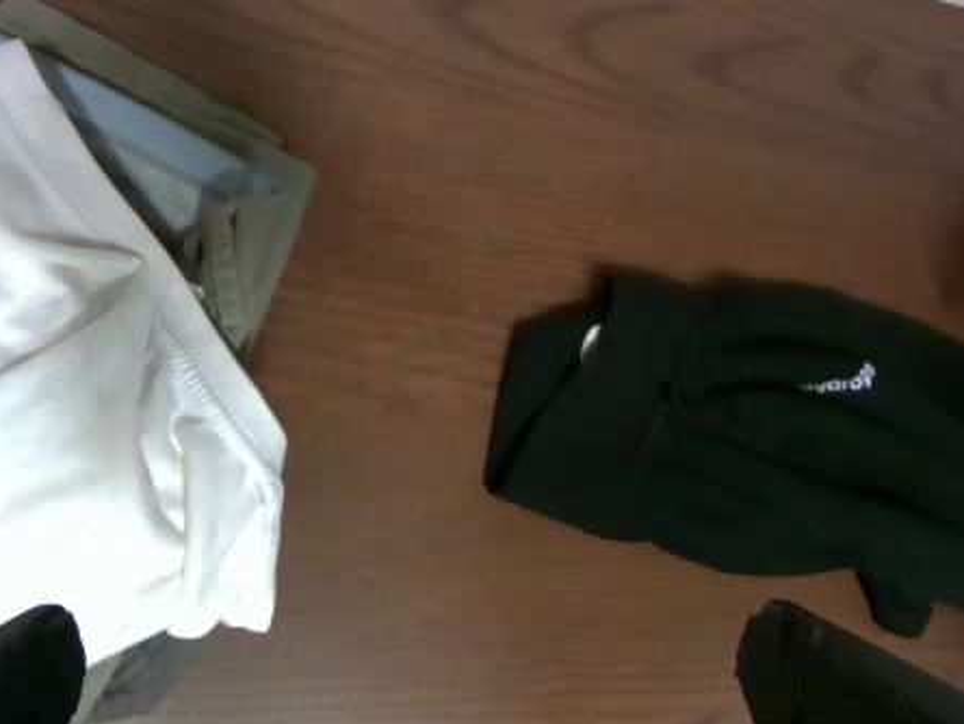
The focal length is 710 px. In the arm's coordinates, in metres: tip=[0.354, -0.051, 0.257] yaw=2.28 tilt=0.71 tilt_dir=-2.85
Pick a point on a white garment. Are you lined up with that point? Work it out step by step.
White garment: at (3, 436)
Where the gripper would land, going straight down: (249, 561)
Gap right in the picture ≈ -0.083 m
Gap up in the picture ≈ 0.041 m
Picture right, in the arm's axes = (cos(yaw), sin(yaw)) = (cos(2.28), sin(2.28)) = (-0.651, 0.759)
Picture up, in the arm's axes = (-sin(yaw), cos(yaw)) = (-0.759, -0.651)
Move = gap right × picture right + gap up × picture up = -0.083 × (-0.651, 0.759) + 0.041 × (-0.759, -0.651) = (0.023, -0.090) m
Target = tip + move = (0.354, -0.051) + (0.023, -0.090) = (0.377, -0.141) m
Distance to move = √(0.023² + (-0.090)²) = 0.093 m
Lined up (within 0.02 m)? 0.093 ≥ 0.02, so no
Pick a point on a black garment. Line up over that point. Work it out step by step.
Black garment: at (700, 443)
Where the gripper would land, going straight down: (249, 561)
Gap right in the picture ≈ 0.281 m
Gap up in the picture ≈ 0.065 m
Picture right, in the arm's axes = (cos(yaw), sin(yaw)) = (cos(2.28), sin(2.28)) = (-0.651, 0.759)
Picture up, in the arm's axes = (-sin(yaw), cos(yaw)) = (-0.759, -0.651)
Move = gap right × picture right + gap up × picture up = 0.281 × (-0.651, 0.759) + 0.065 × (-0.759, -0.651) = (-0.232, 0.171) m
Target = tip + move = (0.354, -0.051) + (-0.232, 0.171) = (0.122, 0.120) m
Distance to move = √((-0.232)² + 0.171²) = 0.288 m
Lined up already (within 0.02 m)? 0.288 ≥ 0.02, so no
